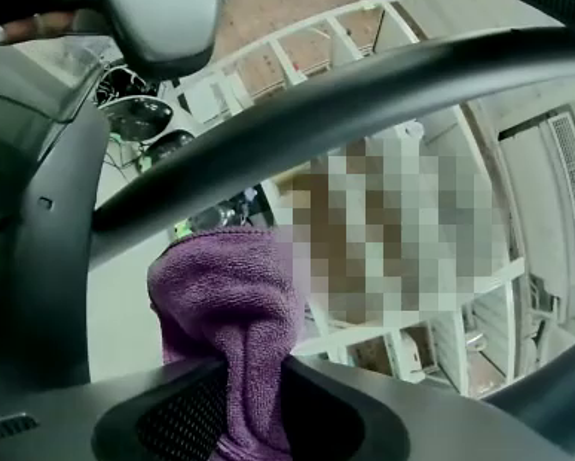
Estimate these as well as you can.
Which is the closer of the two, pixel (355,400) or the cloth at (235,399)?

pixel (355,400)

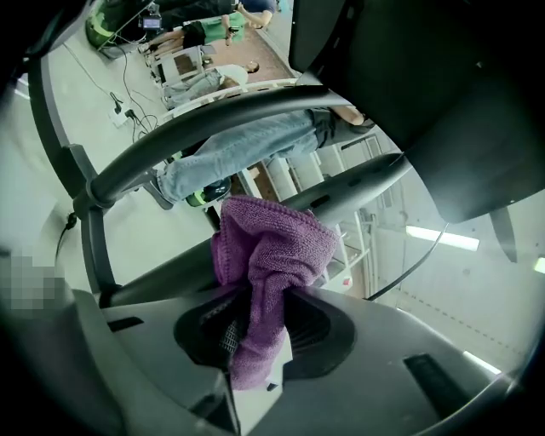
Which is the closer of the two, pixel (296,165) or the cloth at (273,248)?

cloth at (273,248)

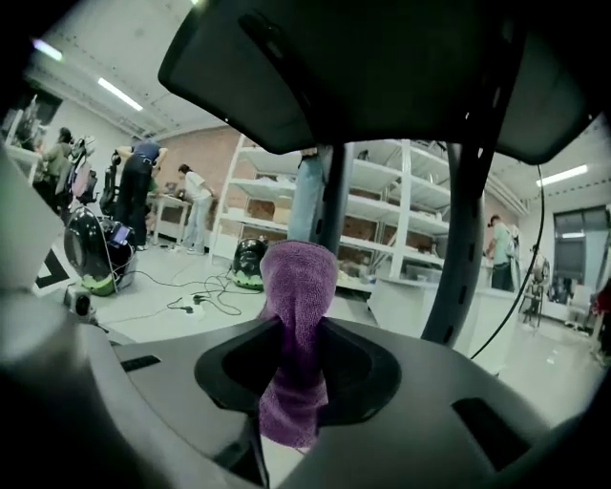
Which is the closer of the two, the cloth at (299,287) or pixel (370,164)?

cloth at (299,287)

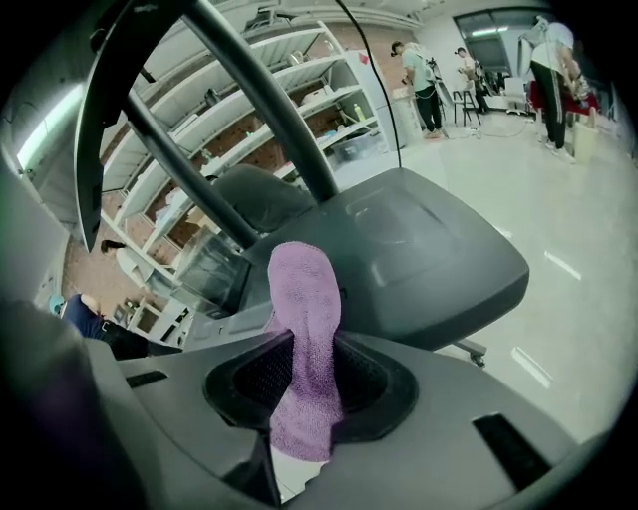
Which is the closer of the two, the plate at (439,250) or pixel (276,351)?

pixel (276,351)

